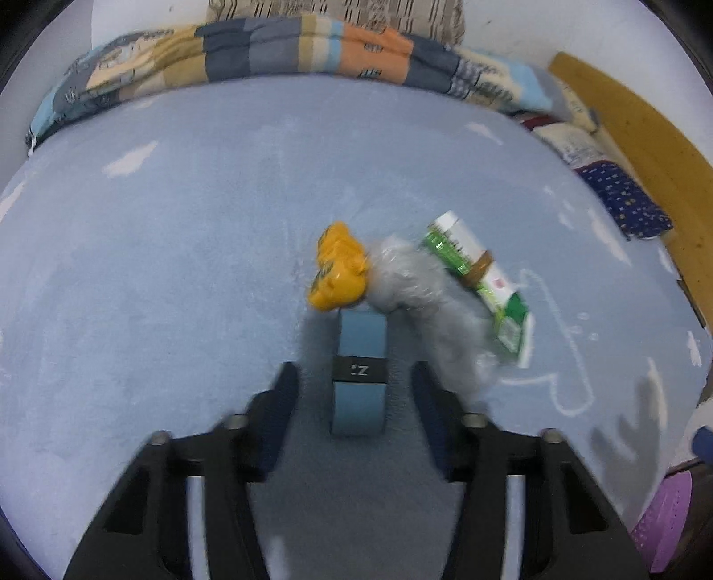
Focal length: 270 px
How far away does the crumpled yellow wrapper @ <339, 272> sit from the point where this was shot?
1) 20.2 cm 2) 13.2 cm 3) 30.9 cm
2
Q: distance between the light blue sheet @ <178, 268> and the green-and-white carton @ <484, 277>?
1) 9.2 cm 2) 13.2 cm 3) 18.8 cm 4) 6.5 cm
3
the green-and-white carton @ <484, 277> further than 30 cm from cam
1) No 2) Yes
1
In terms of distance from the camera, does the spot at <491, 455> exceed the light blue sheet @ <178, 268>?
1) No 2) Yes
1
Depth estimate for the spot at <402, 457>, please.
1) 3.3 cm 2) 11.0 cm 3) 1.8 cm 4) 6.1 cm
2
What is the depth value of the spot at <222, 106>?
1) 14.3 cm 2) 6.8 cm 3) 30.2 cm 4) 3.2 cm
3
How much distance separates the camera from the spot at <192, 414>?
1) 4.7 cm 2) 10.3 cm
2
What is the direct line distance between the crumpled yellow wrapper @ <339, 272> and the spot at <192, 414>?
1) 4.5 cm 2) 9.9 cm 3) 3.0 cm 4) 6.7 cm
2
